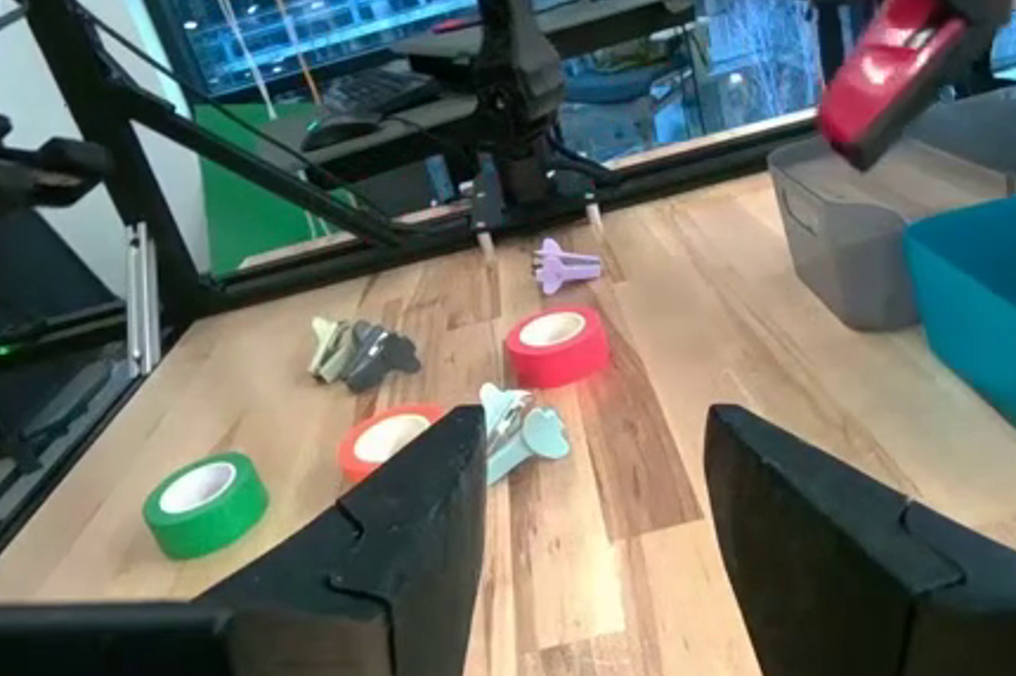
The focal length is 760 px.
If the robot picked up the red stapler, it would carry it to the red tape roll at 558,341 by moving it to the left in the frame.
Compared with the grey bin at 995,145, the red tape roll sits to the left in the photo.
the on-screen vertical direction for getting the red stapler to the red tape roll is down
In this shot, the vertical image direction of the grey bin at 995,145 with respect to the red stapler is down.
